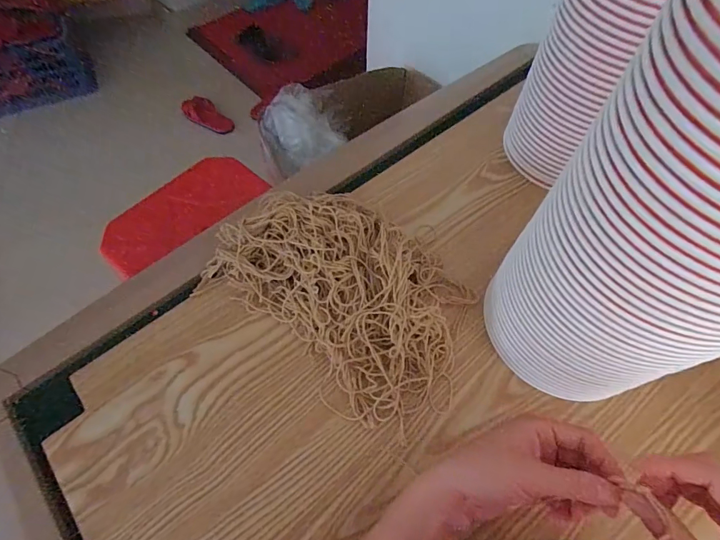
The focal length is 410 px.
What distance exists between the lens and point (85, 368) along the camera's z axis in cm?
40.0

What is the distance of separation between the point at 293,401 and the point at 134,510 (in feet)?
0.503

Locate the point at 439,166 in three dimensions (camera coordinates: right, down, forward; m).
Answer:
(0.104, -0.135, 0.530)

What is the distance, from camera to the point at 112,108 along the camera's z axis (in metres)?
1.049

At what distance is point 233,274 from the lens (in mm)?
428

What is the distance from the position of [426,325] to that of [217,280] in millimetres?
225

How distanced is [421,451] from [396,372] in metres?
0.072

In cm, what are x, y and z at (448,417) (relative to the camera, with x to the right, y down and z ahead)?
(8.3, 13.7, 38.3)

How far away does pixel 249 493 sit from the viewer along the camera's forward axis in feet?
1.168

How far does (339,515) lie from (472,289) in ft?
0.820

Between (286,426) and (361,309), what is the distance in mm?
128

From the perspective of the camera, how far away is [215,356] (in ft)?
1.345

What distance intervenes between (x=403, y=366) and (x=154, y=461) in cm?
23.5

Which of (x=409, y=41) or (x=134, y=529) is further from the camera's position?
(x=409, y=41)

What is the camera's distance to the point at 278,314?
16.48 inches

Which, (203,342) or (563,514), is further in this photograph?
(203,342)

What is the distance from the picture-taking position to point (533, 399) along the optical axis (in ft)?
1.295

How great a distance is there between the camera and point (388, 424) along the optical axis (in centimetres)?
37.6

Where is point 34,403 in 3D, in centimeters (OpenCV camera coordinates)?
(-30.7, 12.6, 39.0)

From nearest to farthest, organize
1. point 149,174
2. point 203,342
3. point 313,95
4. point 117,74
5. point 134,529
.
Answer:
point 134,529
point 203,342
point 313,95
point 117,74
point 149,174

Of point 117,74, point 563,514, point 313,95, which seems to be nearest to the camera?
point 563,514

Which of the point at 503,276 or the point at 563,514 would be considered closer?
the point at 563,514

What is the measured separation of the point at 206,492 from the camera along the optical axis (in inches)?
13.98
